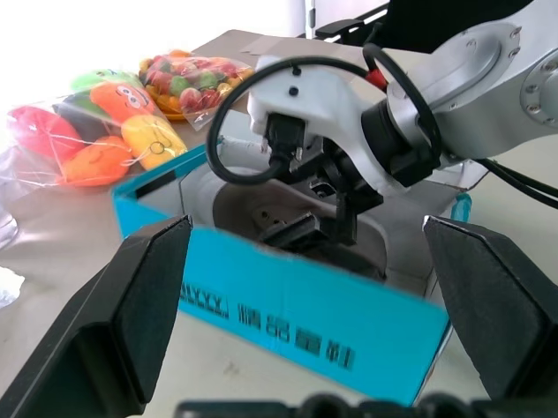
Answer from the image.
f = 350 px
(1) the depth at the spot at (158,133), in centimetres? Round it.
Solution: It's 40 cm away.
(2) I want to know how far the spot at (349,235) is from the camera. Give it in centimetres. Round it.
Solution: The camera is 22 cm from the spot at (349,235).
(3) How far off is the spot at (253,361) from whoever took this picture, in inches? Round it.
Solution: Roughly 9 in.
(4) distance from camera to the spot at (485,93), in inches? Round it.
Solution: Around 7 in.
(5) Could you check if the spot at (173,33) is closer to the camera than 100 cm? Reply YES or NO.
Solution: YES.
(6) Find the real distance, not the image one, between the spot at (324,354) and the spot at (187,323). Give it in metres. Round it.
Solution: They're about 0.11 m apart.
